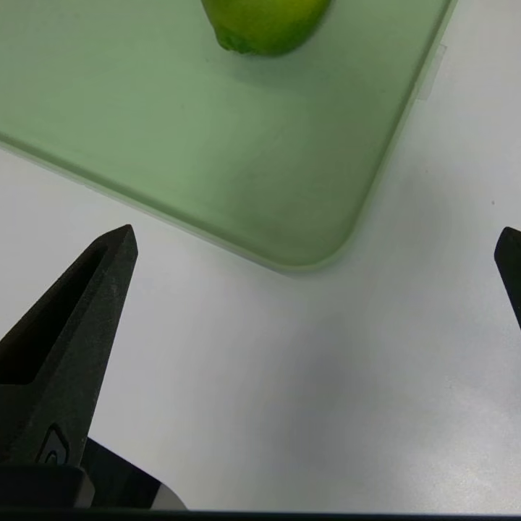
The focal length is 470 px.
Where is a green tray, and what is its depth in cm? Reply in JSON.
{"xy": [236, 140], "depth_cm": 26.9}
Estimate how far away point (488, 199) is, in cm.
23.5
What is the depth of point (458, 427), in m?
0.232
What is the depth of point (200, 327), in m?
0.269
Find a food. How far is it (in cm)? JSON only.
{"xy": [265, 27], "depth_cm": 22.4}
